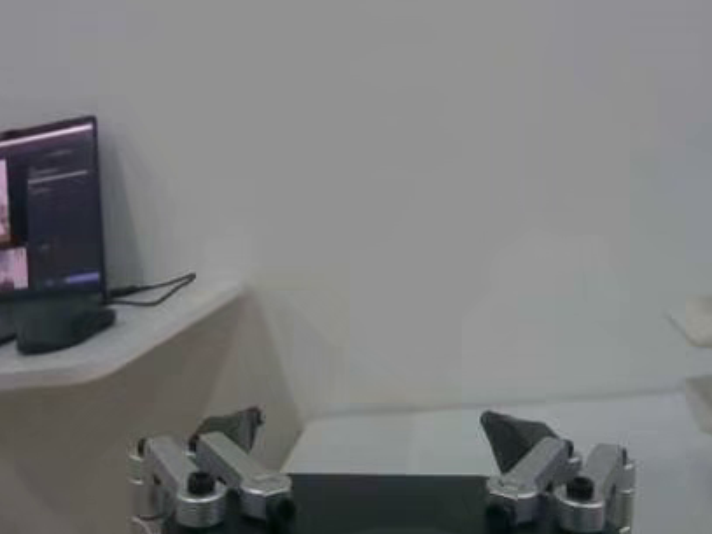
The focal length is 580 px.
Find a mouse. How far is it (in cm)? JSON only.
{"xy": [56, 326], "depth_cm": 54.6}
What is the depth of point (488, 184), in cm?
72.4
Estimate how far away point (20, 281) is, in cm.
81.1
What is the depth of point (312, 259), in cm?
78.9
